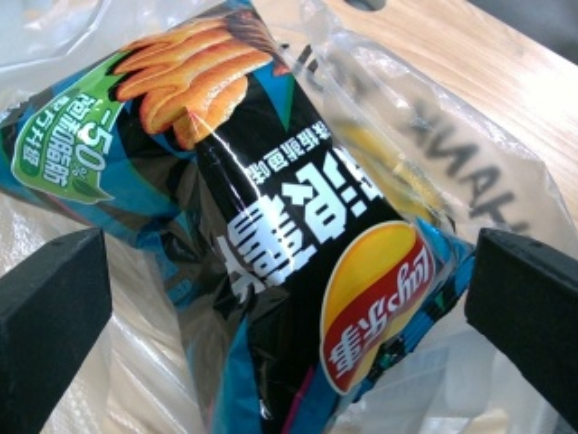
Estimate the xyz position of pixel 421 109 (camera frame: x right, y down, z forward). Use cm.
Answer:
(7.3, -6.0, 22.6)

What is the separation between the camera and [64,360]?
0.230 feet

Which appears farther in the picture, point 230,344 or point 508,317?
point 230,344

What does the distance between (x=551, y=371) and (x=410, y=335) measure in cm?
9.8

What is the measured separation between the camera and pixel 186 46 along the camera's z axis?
140 mm

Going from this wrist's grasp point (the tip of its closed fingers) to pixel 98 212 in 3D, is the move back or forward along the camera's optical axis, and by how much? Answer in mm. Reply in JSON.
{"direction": "forward", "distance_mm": 38}

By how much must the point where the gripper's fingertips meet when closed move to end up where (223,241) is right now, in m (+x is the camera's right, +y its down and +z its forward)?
(-0.019, 0.001, 0.008)

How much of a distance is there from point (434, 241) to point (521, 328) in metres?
0.09

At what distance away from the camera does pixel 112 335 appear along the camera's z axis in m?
0.18

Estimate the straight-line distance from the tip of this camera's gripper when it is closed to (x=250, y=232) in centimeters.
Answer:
1.0

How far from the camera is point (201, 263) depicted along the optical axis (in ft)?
0.50

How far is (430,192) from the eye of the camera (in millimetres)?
248

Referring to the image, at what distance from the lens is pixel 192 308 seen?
158 millimetres

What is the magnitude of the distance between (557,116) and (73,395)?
418 millimetres

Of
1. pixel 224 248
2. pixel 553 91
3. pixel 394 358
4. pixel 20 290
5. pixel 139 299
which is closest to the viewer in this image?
pixel 20 290

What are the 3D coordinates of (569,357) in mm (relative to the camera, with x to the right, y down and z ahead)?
(48, 24, 72)

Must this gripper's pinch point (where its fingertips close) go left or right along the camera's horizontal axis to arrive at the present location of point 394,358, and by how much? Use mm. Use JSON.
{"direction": "right", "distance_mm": 45}

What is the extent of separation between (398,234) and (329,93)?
5.78 inches

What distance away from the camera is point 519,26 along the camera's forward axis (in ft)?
5.24

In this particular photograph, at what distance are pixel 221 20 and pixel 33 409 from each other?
0.488ft

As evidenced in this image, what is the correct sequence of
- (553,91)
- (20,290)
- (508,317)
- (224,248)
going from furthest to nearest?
(553,91)
(224,248)
(508,317)
(20,290)

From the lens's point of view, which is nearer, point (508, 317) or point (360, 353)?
point (508, 317)

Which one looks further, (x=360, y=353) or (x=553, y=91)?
(x=553, y=91)

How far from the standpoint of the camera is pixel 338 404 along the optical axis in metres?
0.13

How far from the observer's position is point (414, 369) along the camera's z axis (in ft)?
0.70

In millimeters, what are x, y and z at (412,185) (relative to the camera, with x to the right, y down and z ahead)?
(75, -19, 248)

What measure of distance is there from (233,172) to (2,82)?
4.36 inches
